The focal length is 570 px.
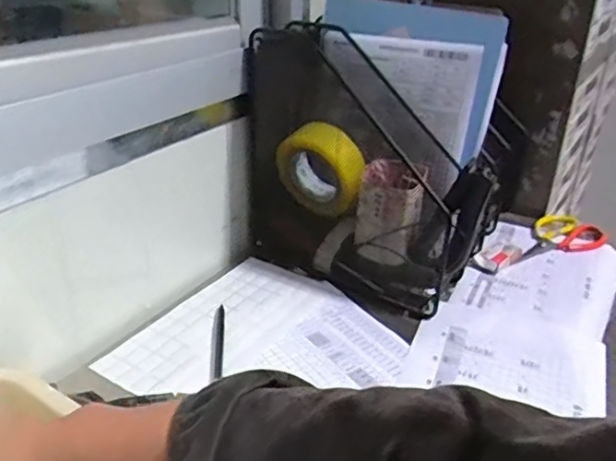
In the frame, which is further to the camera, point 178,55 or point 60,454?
point 178,55

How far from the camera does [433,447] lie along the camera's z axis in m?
0.266

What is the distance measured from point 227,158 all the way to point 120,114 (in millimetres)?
145

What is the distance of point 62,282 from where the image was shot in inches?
22.92

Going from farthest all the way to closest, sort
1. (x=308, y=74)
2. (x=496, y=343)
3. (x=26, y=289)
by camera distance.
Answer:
1. (x=308, y=74)
2. (x=496, y=343)
3. (x=26, y=289)

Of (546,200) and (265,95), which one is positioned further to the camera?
(546,200)

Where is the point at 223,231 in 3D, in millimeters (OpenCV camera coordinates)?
(-117, 2, 793)

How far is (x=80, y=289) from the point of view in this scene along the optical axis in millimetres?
605

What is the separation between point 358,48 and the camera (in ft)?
2.369

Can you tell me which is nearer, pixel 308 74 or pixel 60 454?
pixel 60 454

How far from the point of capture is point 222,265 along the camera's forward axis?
80.7 cm

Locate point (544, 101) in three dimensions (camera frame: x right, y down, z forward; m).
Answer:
(0.373, -0.203, 0.905)

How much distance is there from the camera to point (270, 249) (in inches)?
32.55

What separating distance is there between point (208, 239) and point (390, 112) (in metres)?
0.293

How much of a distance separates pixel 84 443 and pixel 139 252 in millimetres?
378

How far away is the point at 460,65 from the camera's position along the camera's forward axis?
694 mm

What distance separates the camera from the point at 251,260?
81.1 centimetres

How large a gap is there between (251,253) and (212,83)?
0.816 feet

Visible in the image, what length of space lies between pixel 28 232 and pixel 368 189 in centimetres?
37.8

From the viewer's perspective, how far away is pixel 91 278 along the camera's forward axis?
61.9cm

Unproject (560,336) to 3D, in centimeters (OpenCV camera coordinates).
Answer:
(29.8, 12.5, 67.9)

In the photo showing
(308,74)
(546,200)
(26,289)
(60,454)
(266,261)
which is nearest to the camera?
(60,454)

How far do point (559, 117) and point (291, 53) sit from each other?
415mm
